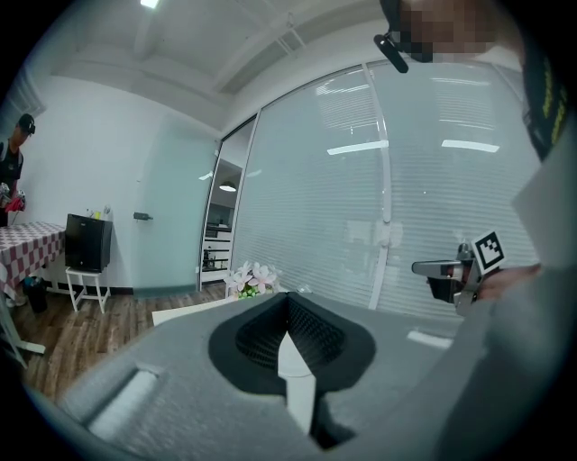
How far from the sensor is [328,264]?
2.134 feet

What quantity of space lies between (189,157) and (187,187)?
0.437 m

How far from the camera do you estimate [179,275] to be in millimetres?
1507

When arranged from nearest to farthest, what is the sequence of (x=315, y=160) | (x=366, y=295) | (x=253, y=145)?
(x=366, y=295) → (x=315, y=160) → (x=253, y=145)

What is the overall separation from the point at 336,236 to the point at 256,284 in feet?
1.448

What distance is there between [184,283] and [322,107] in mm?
2472

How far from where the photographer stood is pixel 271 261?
88.0 centimetres

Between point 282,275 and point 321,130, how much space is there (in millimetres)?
963

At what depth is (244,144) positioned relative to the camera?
1840 millimetres

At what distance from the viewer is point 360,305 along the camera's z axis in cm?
52.7

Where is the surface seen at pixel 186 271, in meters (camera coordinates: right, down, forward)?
(-1.410, 0.601, 1.577)

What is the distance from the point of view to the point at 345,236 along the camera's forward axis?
2.005ft

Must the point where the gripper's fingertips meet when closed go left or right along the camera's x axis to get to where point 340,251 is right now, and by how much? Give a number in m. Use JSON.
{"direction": "right", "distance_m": 0.241}

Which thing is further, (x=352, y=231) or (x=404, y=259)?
(x=352, y=231)

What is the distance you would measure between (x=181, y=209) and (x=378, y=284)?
210.2cm

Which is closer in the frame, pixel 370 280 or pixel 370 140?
pixel 370 280

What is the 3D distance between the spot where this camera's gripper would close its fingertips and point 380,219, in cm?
57.1

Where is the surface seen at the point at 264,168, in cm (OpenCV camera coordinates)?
(-18.8, -47.4, 102.3)

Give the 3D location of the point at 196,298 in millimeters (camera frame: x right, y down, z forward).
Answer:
(-1243, 963, 1529)

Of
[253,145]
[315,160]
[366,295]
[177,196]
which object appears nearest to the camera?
[366,295]

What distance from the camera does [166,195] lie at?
1.338 metres

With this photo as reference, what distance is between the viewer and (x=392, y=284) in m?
0.461

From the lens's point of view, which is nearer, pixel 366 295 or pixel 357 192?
pixel 366 295

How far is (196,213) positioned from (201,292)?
1152 mm

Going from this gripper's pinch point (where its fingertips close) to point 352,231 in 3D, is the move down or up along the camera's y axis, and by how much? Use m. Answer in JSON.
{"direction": "up", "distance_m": 0.036}

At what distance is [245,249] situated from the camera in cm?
104.8

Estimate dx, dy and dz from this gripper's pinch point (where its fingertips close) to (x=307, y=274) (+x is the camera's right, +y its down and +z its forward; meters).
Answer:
(0.099, 0.198, 0.605)
